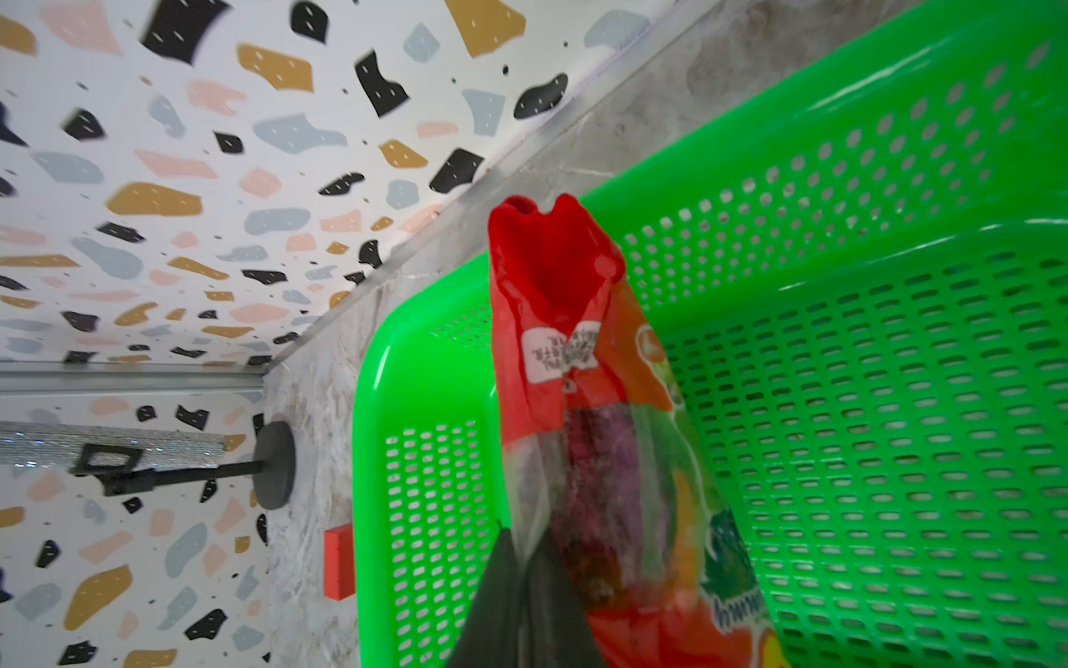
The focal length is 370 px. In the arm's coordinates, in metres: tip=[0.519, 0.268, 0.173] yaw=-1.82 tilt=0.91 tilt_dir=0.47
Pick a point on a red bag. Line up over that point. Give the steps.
Red bag: pixel (609, 479)
Going straight down, the gripper lands at: (697, 471)
Error right in the picture: about 0.024 m (measured in the arm's xy plane; from this camera angle, the point appears left of the landing spot)
Error up in the picture: about 0.019 m (measured in the arm's xy plane; from this camera angle, the point appears below the landing spot)
Picture right, in the arm's axes = (cos(yaw), sin(yaw)) = (cos(-1.82), sin(-1.82)) = (-0.247, -0.969)
Picture up, in the arm's axes = (-sin(yaw), cos(yaw)) = (0.969, -0.247)
Move = error right * picture right + error up * picture up = 0.024 * (-0.247, -0.969) + 0.019 * (0.969, -0.247) = (0.012, -0.028) m
Target = tip + move = (0.519, 0.268) + (0.012, -0.028) = (0.531, 0.240) m
Distance to move = sqrt(0.012^2 + (-0.028)^2) = 0.030 m
Lined up to begin with (within 0.02 m)? 0.030 >= 0.02, so no
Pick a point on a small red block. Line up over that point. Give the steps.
Small red block: pixel (339, 564)
Going straight down, the gripper lands at: (697, 471)
Error right in the picture: about -0.332 m
Error up in the picture: about -0.115 m
Picture right, in the arm's axes = (cos(yaw), sin(yaw)) = (cos(-1.82), sin(-1.82)) = (-0.247, -0.969)
Picture up, in the arm's axes = (-sin(yaw), cos(yaw)) = (0.969, -0.247)
Move = error right * picture right + error up * picture up = -0.332 * (-0.247, -0.969) + (-0.115) * (0.969, -0.247) = (-0.029, 0.350) m
Target = tip + move = (0.519, 0.268) + (-0.029, 0.350) = (0.490, 0.618) m
Distance to move = sqrt((-0.029)^2 + 0.350^2) = 0.351 m
Lined up to begin with (within 0.02 m)? 0.351 >= 0.02, so no
